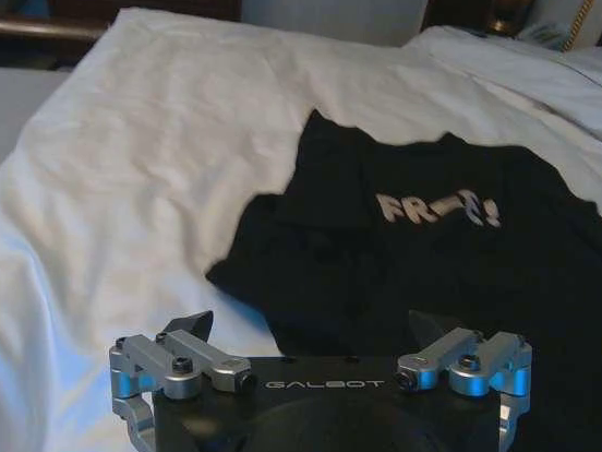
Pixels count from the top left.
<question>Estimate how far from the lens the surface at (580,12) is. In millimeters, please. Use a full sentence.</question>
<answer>The surface at (580,12) is at a depth of 2118 millimeters.</answer>
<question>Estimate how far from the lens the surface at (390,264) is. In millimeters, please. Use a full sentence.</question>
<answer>The surface at (390,264) is at a depth of 413 millimeters.</answer>
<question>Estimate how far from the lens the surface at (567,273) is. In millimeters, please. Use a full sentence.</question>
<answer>The surface at (567,273) is at a depth of 470 millimeters.</answer>
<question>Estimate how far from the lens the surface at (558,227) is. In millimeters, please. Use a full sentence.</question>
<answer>The surface at (558,227) is at a depth of 544 millimeters.</answer>
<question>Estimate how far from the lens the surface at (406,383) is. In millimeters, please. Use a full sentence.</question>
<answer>The surface at (406,383) is at a depth of 134 millimeters.</answer>
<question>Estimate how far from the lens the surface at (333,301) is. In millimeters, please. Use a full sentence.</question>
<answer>The surface at (333,301) is at a depth of 341 millimeters.</answer>
